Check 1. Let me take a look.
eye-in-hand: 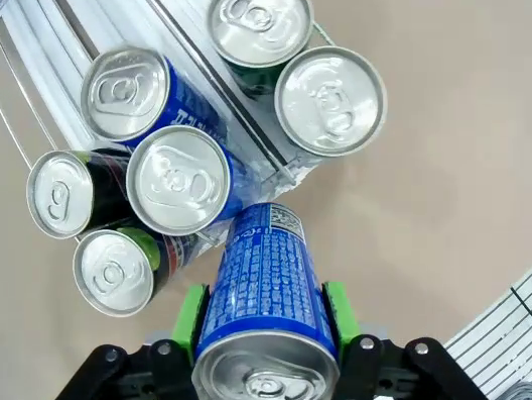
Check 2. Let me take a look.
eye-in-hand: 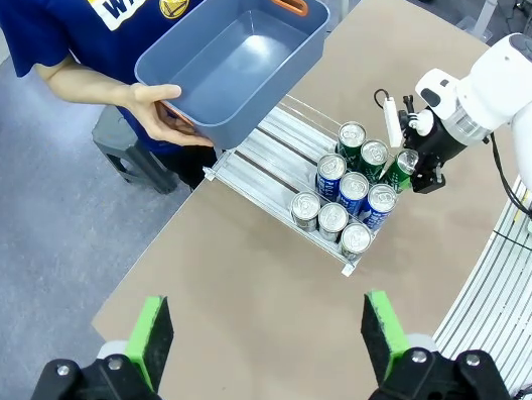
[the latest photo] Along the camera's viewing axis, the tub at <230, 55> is 61.9 cm out.
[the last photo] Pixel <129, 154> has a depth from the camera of 144.8 cm.
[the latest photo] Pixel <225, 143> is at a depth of 54.3 cm.
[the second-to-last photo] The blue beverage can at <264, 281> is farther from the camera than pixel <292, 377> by 2.5 cm.
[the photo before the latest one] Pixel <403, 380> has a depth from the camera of 9.7 cm.
